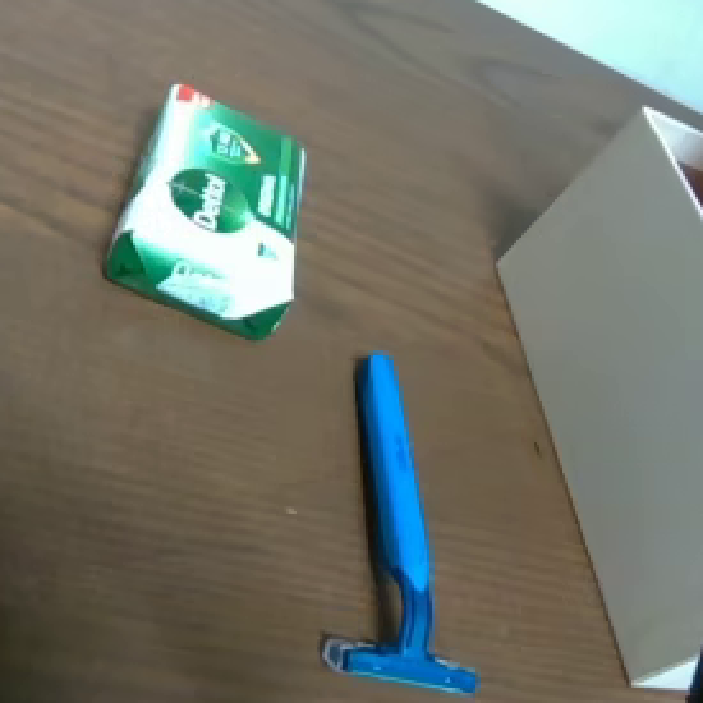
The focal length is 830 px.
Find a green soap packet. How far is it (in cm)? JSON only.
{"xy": [200, 254], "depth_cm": 25.3}
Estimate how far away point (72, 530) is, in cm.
20.9
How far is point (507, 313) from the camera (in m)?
0.361
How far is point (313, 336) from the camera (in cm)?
29.4
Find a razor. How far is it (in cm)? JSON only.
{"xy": [397, 663], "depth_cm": 21.7}
